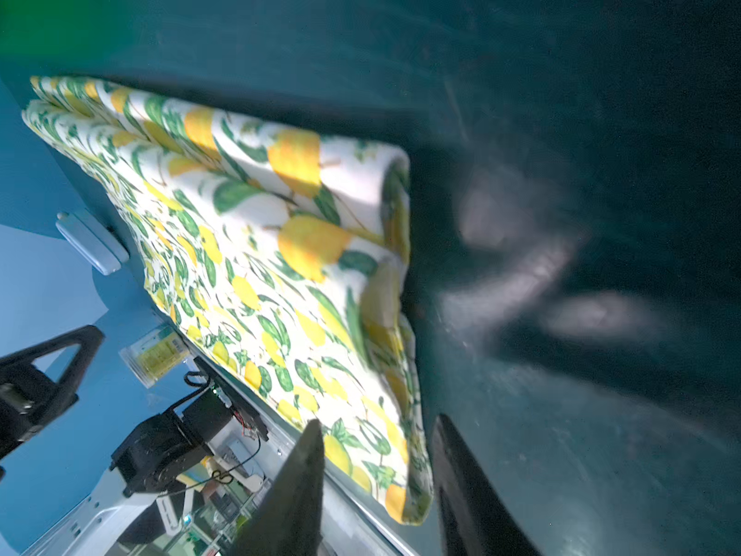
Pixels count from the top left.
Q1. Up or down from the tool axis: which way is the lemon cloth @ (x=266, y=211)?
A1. It's up in the gripper's frame.

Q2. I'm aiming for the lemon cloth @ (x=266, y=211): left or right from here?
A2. I'd say left.

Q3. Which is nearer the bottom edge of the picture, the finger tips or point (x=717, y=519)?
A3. Point (x=717, y=519) is nearer the bottom of the picture than the finger tips.

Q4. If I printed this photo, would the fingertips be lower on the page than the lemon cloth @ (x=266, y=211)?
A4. Yes.

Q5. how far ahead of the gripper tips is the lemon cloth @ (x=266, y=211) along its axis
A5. Estimated 0.035 meters.

